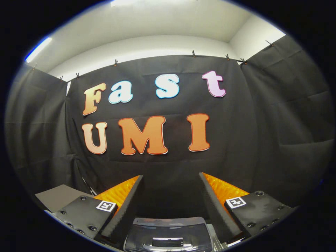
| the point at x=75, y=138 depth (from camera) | 808 millimetres. |
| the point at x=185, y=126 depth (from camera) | 830 millimetres. |
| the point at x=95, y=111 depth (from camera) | 834 millimetres. |
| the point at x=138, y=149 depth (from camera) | 817 millimetres. |
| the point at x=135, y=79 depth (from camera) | 868 millimetres. |
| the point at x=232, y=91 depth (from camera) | 861 millimetres. |
